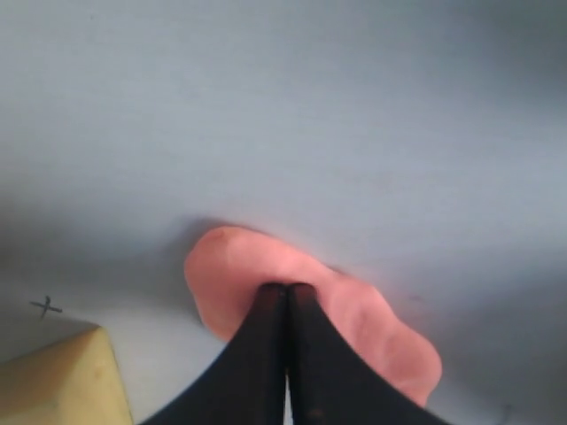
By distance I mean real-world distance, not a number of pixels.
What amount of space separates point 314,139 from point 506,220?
0.165ft

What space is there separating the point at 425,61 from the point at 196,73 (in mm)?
50

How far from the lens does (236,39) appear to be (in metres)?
0.09

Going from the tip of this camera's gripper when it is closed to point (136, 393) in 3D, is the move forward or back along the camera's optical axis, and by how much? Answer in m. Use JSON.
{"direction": "forward", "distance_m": 0.020}

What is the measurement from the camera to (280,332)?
9.2 cm

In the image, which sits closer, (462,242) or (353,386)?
(353,386)

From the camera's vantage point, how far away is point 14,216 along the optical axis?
0.12 meters

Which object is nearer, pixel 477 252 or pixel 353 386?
pixel 353 386

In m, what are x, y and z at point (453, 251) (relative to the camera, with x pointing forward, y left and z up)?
(0.110, -0.043, -0.014)

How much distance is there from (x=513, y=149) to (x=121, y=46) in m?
0.09

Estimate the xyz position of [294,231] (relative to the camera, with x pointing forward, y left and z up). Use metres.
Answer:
(0.112, -0.003, -0.009)

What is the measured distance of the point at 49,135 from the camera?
0.350 feet

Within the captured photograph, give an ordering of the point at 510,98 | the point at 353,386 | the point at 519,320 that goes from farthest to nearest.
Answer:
the point at 519,320, the point at 510,98, the point at 353,386

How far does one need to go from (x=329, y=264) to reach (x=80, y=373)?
0.236 feet

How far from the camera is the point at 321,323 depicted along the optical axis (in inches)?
3.66

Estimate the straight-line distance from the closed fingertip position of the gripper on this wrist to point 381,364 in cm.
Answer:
2.9

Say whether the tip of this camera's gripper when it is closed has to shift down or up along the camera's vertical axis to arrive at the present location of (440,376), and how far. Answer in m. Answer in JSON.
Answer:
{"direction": "down", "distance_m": 0.018}

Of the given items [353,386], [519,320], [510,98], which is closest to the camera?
[353,386]

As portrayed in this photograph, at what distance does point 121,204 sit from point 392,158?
69 mm

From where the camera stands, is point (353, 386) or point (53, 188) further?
point (53, 188)

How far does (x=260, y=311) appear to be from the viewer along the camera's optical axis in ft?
0.32

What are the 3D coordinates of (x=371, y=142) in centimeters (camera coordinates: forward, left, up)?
(10.1, -2.1, 1.2)

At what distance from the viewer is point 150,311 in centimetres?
12.6

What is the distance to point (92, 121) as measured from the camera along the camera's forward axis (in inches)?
4.11

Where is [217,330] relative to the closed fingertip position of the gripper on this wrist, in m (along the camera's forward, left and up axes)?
(0.001, 0.019, -0.004)

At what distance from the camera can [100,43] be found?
97 mm
